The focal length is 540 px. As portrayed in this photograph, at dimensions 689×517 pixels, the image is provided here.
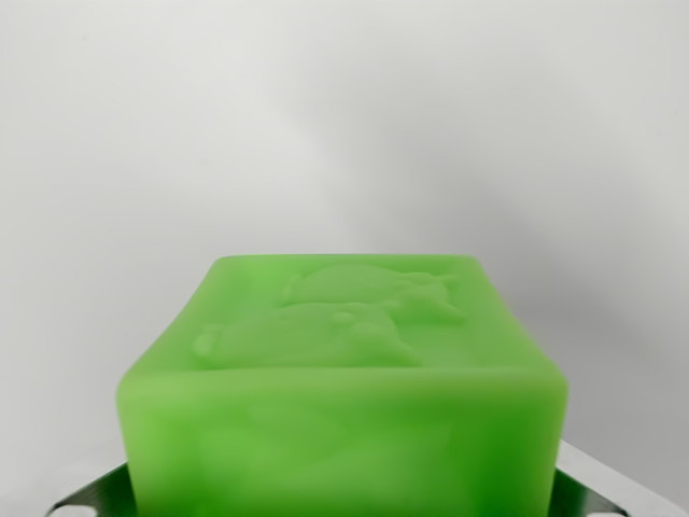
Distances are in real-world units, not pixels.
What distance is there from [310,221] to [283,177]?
0.024 m

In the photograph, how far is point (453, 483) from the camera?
0.244ft

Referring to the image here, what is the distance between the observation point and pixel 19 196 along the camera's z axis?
251 millimetres

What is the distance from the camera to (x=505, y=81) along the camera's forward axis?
0.785 feet

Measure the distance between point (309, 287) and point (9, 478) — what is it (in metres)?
0.286

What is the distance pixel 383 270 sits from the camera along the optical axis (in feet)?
0.330

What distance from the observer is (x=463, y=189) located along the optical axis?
0.827 feet

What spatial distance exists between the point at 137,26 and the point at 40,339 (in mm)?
156

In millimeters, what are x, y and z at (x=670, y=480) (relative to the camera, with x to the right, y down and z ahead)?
(170, 118, 293)

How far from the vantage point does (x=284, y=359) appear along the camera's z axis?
7.2 cm

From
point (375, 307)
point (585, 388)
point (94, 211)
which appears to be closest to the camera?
point (375, 307)

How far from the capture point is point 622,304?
0.879ft

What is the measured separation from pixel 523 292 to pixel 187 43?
0.190 metres

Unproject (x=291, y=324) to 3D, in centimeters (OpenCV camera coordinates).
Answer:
(-0.9, 0.9, 8.0)

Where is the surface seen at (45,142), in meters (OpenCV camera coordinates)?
(-0.137, -0.052, 0.244)

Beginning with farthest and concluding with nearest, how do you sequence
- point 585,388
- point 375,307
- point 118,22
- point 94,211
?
point 585,388
point 94,211
point 118,22
point 375,307

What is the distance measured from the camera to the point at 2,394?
27.7 centimetres

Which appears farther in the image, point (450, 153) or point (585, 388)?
point (585, 388)

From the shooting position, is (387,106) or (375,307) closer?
(375,307)

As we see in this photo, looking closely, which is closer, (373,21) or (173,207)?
(373,21)

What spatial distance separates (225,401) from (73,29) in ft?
0.738

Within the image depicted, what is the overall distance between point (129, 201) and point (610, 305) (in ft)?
0.769

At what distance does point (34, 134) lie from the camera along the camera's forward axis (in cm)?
24.3
